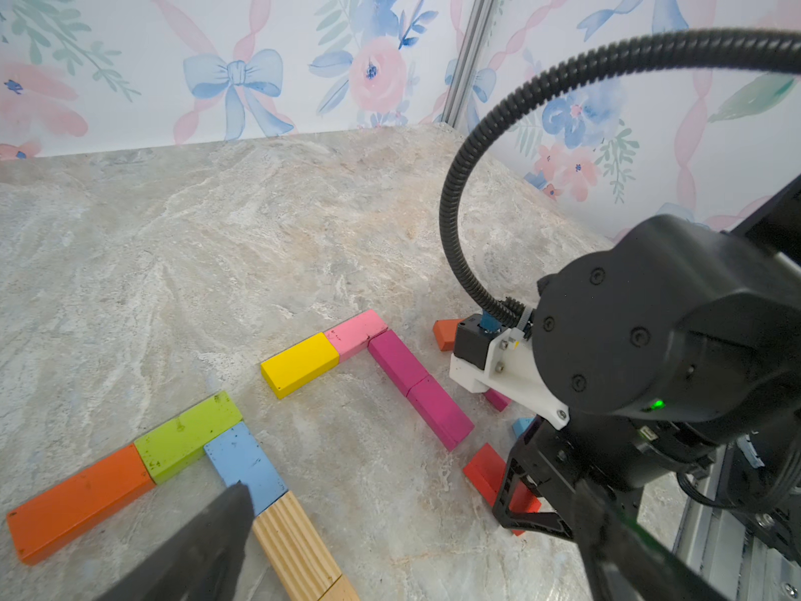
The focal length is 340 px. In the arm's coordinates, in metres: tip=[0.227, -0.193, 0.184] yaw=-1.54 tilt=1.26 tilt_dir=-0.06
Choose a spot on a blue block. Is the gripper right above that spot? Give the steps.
Blue block: at (245, 460)
Where the gripper would land: (351, 583)
Error right in the picture ≈ -0.079 m
Error up in the picture ≈ 0.059 m
Picture right, in the arm's axes = (cos(yaw), sin(yaw)) = (cos(-1.54), sin(-1.54)) = (0.031, -1.000)
Picture up, in the arm's axes = (-sin(yaw), cos(yaw)) = (1.000, 0.031)
Move = error right × picture right + error up × picture up = -0.079 × (0.031, -1.000) + 0.059 × (1.000, 0.031) = (0.057, 0.081) m
Target = tip + move = (0.227, -0.193) + (0.057, 0.081) = (0.284, -0.112) m
Length of the move = √(0.057² + 0.081²) = 0.099 m
Lined up (within 0.02 m)? 0.099 ≥ 0.02, so no
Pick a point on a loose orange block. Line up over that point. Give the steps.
Loose orange block: at (444, 333)
Where the gripper would land: (351, 583)
Error right in the picture ≈ 0.072 m
Error up in the picture ≈ 0.194 m
Picture right, in the arm's axes = (cos(yaw), sin(yaw)) = (cos(-1.54), sin(-1.54)) = (0.031, -1.000)
Picture up, in the arm's axes = (-sin(yaw), cos(yaw)) = (1.000, 0.031)
Move = error right × picture right + error up × picture up = 0.072 × (0.031, -1.000) + 0.194 × (1.000, 0.031) = (0.196, -0.066) m
Target = tip + move = (0.227, -0.193) + (0.196, -0.066) = (0.423, -0.259) m
Length of the move = √(0.196² + (-0.066)²) = 0.207 m
Lined up already (within 0.02 m)? 0.207 ≥ 0.02, so no
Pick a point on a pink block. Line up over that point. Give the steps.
Pink block: at (355, 333)
Where the gripper would land: (351, 583)
Error right in the picture ≈ -0.018 m
Error up in the picture ≈ 0.176 m
Picture right, in the arm's axes = (cos(yaw), sin(yaw)) = (cos(-1.54), sin(-1.54)) = (0.031, -1.000)
Picture up, in the arm's axes = (-sin(yaw), cos(yaw)) = (1.000, 0.031)
Move = error right × picture right + error up × picture up = -0.018 × (0.031, -1.000) + 0.176 × (1.000, 0.031) = (0.175, 0.023) m
Target = tip + move = (0.227, -0.193) + (0.175, 0.023) = (0.402, -0.170) m
Length of the move = √(0.175² + 0.023²) = 0.177 m
Lined up already (within 0.02 m)? 0.177 ≥ 0.02, so no
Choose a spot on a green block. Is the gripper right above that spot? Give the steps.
Green block: at (187, 436)
Where the gripper would land: (351, 583)
Error right in the picture ≈ -0.120 m
Error up in the picture ≈ 0.071 m
Picture right, in the arm's axes = (cos(yaw), sin(yaw)) = (cos(-1.54), sin(-1.54)) = (0.031, -1.000)
Picture up, in the arm's axes = (-sin(yaw), cos(yaw)) = (1.000, 0.031)
Move = error right × picture right + error up × picture up = -0.120 × (0.031, -1.000) + 0.071 × (1.000, 0.031) = (0.067, 0.122) m
Target = tip + move = (0.227, -0.193) + (0.067, 0.122) = (0.294, -0.071) m
Length of the move = √(0.067² + 0.122²) = 0.139 m
Lined up (within 0.02 m)? 0.139 ≥ 0.02, so no
